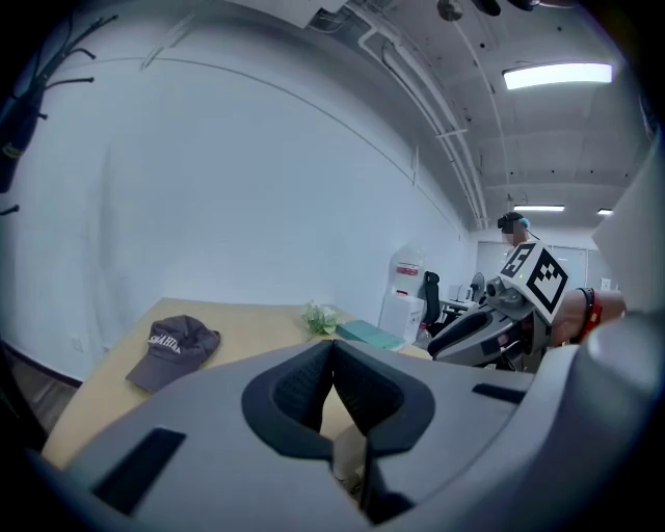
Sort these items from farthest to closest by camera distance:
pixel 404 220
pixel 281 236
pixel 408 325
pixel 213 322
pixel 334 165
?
pixel 404 220 > pixel 408 325 > pixel 334 165 > pixel 281 236 > pixel 213 322

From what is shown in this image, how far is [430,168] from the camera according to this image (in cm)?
220.5

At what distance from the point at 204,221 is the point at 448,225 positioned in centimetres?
375.7

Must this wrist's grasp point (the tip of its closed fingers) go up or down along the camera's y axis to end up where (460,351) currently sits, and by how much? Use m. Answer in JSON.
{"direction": "down", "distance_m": 0.041}

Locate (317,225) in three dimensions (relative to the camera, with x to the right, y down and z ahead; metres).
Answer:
(-0.116, -0.278, 1.132)

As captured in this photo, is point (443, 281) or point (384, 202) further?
point (443, 281)

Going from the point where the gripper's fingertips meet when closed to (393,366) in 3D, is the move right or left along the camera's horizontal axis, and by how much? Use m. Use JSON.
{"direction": "right", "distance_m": 0.022}

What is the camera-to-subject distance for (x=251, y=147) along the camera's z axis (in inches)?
31.68

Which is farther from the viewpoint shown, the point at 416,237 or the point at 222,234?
the point at 416,237

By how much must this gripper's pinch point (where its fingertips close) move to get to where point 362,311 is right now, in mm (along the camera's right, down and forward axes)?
(275, 414, 1386)

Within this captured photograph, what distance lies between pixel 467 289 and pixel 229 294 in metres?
3.573

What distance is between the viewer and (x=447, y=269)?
9.514 feet

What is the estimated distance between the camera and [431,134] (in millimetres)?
2159

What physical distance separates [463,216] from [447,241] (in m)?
1.764

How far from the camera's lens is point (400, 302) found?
153.7 cm

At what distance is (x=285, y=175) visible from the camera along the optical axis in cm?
95.6

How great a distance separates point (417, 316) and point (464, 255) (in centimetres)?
378.4

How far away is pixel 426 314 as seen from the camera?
7.047 feet

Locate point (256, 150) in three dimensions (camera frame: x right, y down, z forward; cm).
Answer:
(-49.5, -73.2, 82.3)

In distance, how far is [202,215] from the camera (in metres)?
0.705

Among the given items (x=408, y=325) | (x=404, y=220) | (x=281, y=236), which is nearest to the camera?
(x=281, y=236)

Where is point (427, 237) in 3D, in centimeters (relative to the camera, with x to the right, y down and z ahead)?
(146.0, -40.9, 221.2)

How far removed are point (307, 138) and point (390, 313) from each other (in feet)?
5.943

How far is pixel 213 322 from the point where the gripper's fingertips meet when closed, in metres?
0.687

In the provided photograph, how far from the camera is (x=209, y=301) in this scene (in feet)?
2.434

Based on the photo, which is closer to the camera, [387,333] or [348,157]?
[387,333]

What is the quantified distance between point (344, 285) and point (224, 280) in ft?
2.942
